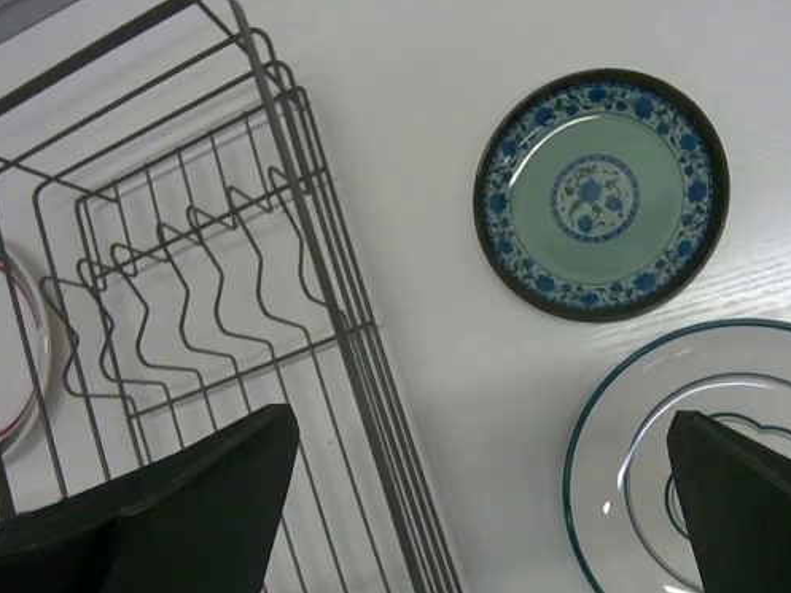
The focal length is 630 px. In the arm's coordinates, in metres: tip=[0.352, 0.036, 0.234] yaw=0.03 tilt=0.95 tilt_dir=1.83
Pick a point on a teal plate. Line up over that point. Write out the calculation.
Teal plate: at (602, 188)
Where the gripper would land: (599, 393)
Offset right in the image ≈ 0.002 m
Offset up in the image ≈ 0.124 m
Image right, in the arm's axes = (cos(yaw), sin(yaw)) = (cos(0.03), sin(0.03)) = (1.000, 0.030)
Image up, in the arm's axes = (-sin(yaw), cos(yaw)) = (-0.030, 1.000)
Move = offset right · image right + offset up · image up = 0.002 · (1.000, 0.030) + 0.124 · (-0.030, 1.000) = (-0.002, 0.124) m
New position = tip + move = (0.352, 0.036) + (-0.002, 0.124) = (0.350, 0.160) m
Distance to move = √((-0.002)² + 0.124²) = 0.124 m
Lined up to begin with (within 0.02 m)? 0.124 ≥ 0.02, so no
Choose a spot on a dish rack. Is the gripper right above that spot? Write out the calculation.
Dish rack: at (179, 212)
Where the gripper would land: (599, 393)
Offset right in the image ≈ -0.308 m
Offset up in the image ≈ 0.132 m
Image right, in the arm's axes = (cos(yaw), sin(yaw)) = (cos(0.03), sin(0.03)) = (1.000, 0.030)
Image up, in the arm's axes = (-sin(yaw), cos(yaw)) = (-0.030, 1.000)
Move = offset right · image right + offset up · image up = -0.308 · (1.000, 0.030) + 0.132 · (-0.030, 1.000) = (-0.312, 0.123) m
New position = tip + move = (0.352, 0.036) + (-0.312, 0.123) = (0.040, 0.159) m
Distance to move = √((-0.312)² + 0.123²) = 0.335 m
Lined up (within 0.02 m)? 0.335 ≥ 0.02, so no
